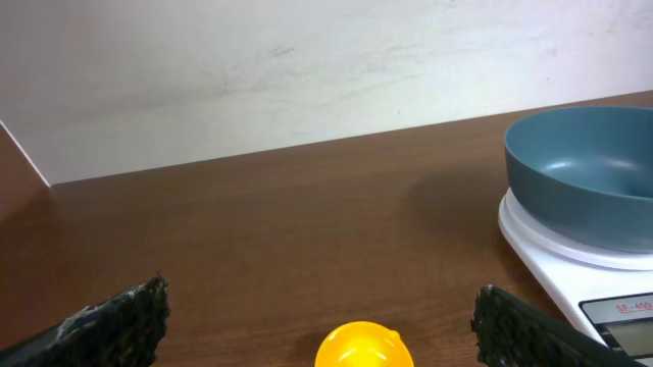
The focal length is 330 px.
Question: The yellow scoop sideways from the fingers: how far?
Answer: 0.026 meters right

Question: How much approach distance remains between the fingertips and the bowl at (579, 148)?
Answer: 0.253 meters

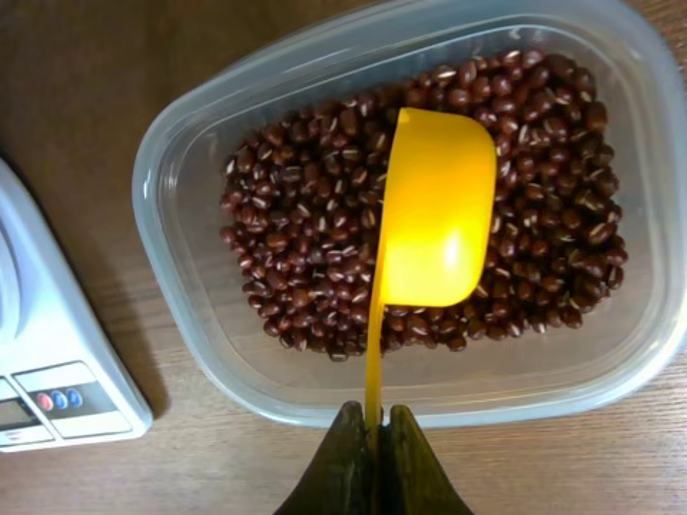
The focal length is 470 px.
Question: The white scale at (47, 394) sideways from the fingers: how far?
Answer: 0.206 meters left

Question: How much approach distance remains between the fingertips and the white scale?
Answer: 0.148 meters

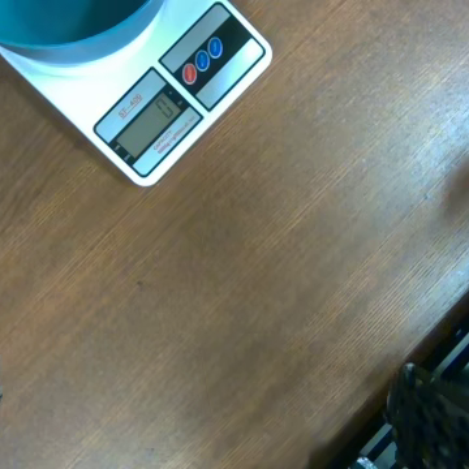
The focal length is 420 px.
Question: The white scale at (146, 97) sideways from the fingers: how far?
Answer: 0.043 meters left

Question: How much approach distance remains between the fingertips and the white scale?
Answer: 0.269 meters

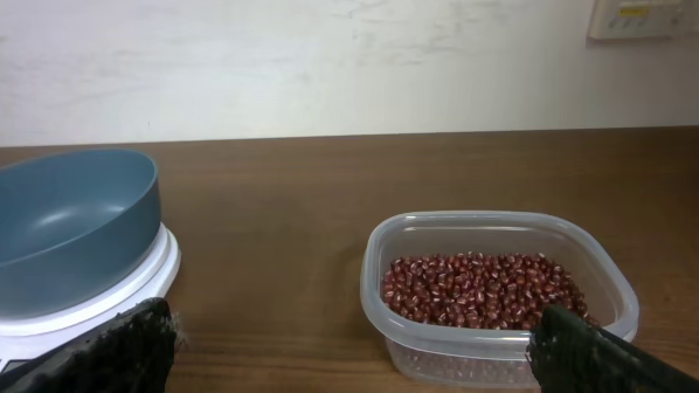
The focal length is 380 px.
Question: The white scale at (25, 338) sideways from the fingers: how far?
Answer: 0.241 meters left

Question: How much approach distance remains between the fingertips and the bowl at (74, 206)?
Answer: 0.245 meters

